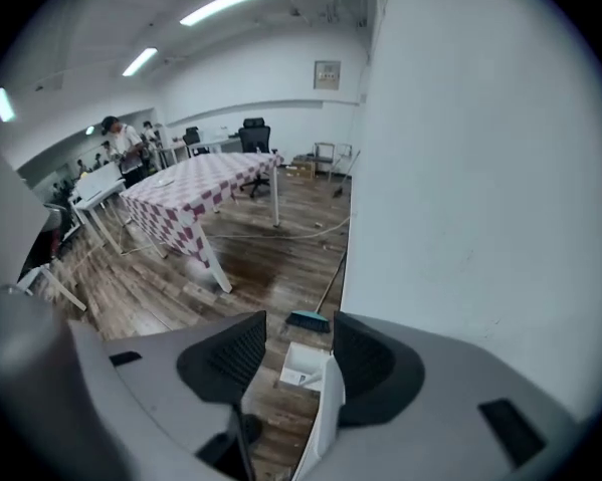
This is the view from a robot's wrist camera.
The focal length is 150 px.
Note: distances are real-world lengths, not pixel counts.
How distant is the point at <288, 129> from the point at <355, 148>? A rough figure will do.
139 centimeters or so.

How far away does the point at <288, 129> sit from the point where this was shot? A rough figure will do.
Estimated at 269 centimeters.

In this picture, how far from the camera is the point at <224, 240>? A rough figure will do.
Depth: 150 centimeters.

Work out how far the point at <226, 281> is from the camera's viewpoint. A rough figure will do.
The camera is 101 centimeters from the point at <226, 281>.

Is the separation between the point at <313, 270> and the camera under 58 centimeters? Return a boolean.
false

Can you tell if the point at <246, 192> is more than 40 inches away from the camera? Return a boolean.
true

